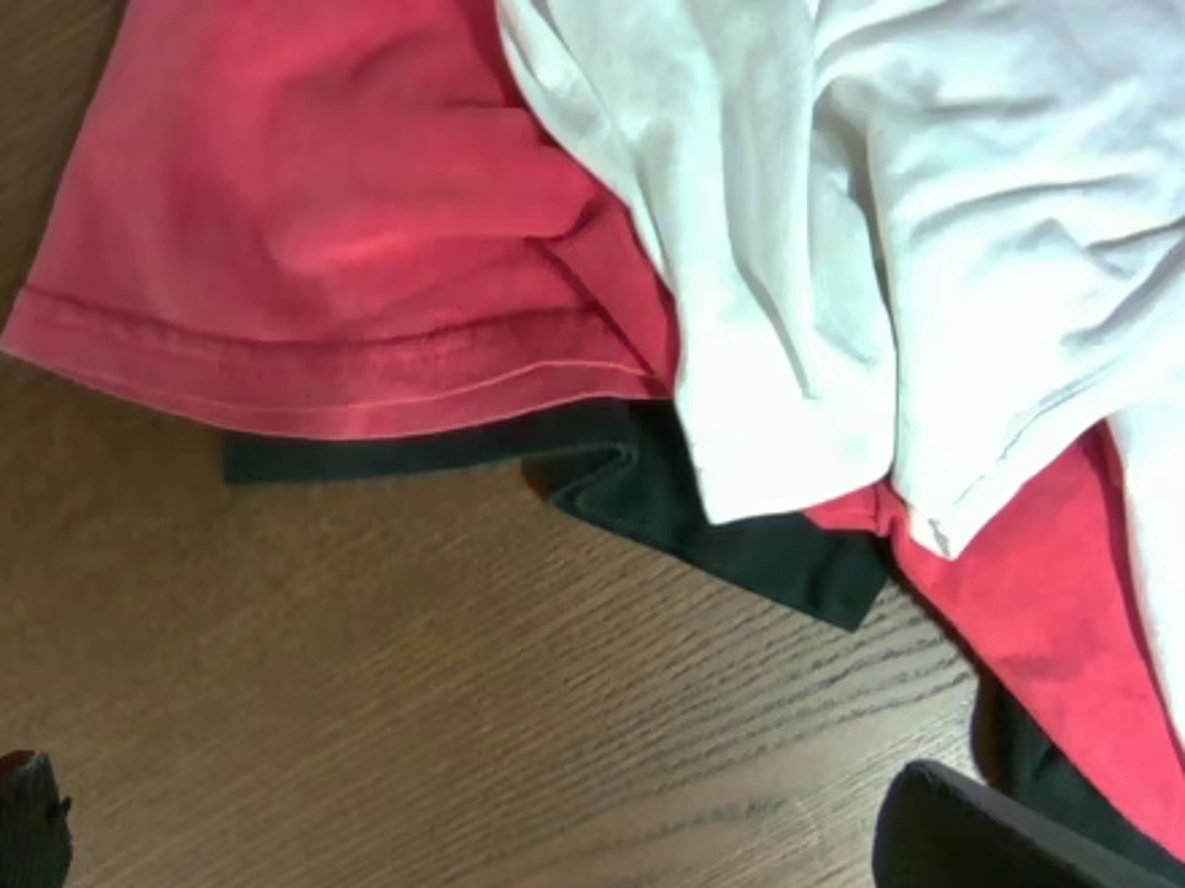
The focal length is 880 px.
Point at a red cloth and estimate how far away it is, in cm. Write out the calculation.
Location: (336, 246)
Endpoints: (52, 218), (627, 218)
Size in pixels = 627 - 52 = 575 px
Physical size: about 13.0 cm
Depth = focal length * physical size / size in pixels = 880 * 13.0 / 575 = 19.9 cm
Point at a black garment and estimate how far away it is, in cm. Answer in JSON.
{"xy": [600, 449], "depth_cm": 19.3}
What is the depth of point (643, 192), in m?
0.18
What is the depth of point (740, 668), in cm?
20.9
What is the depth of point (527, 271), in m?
0.20
